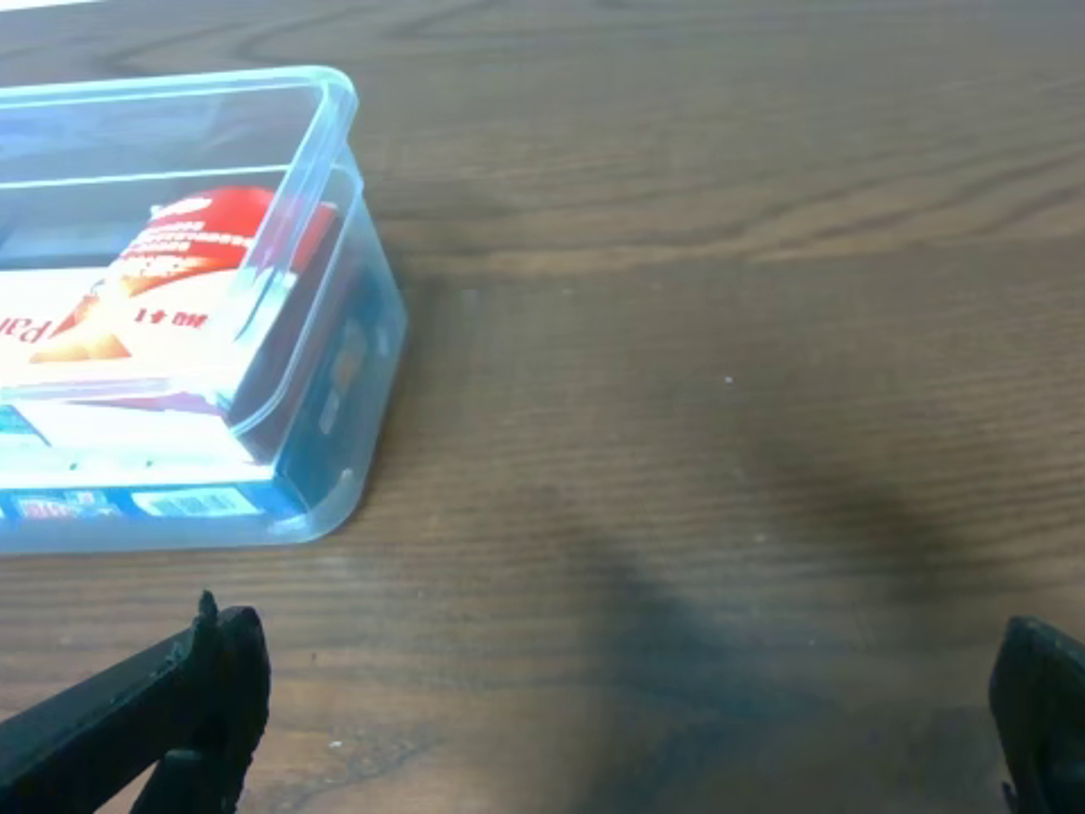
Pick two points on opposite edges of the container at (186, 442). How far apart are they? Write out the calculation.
Actual size ≈ 15.3 cm
Opposite edges: (147, 80), (163, 545)
Apparent size = √((163 - 147)² + (545 - 80)²) = 465 px
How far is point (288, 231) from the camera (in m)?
0.231
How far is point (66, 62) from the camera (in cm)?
48.0
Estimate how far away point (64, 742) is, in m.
0.066
